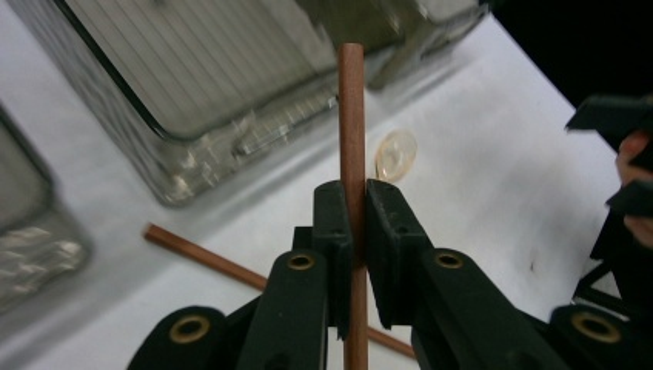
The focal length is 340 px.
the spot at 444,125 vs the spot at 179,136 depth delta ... 7 in
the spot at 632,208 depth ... 7 in
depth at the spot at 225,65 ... 9 in
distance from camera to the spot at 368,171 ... 10 in
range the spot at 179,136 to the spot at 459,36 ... 11 in
